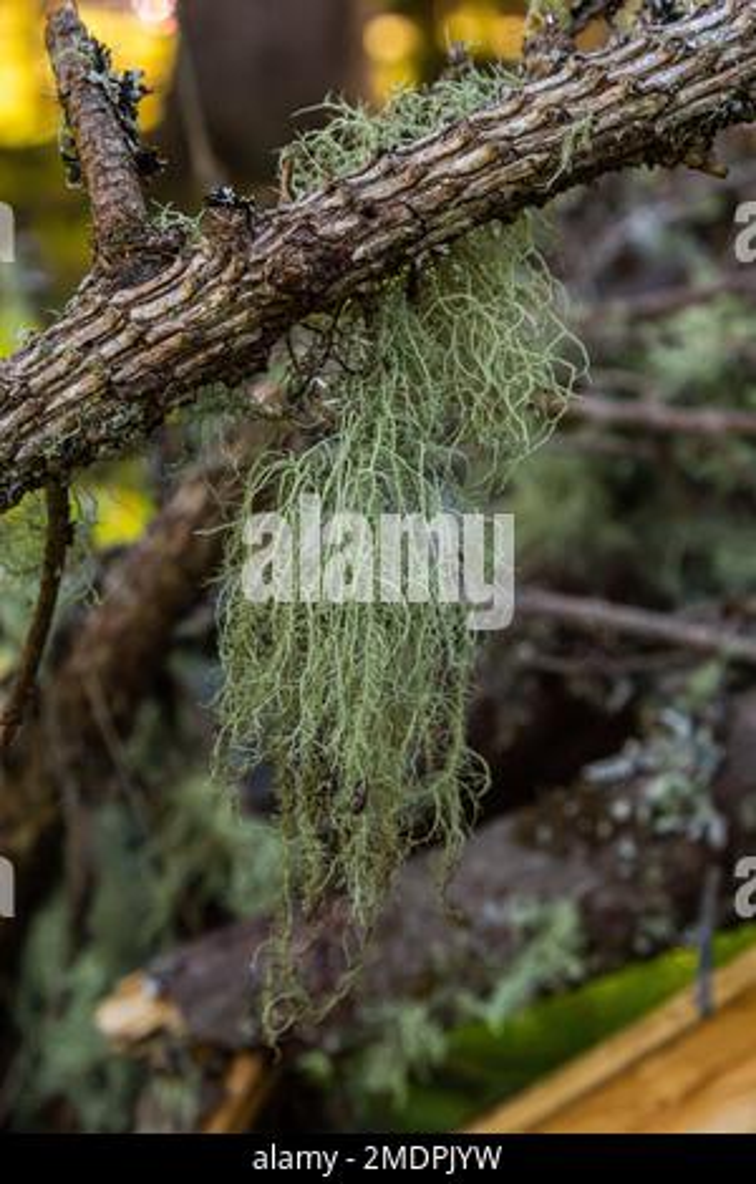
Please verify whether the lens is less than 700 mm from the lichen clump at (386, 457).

yes

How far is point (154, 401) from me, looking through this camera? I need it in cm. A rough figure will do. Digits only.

47

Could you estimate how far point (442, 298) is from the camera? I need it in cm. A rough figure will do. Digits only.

49

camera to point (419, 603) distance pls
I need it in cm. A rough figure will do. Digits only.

49

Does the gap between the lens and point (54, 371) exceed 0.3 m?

yes

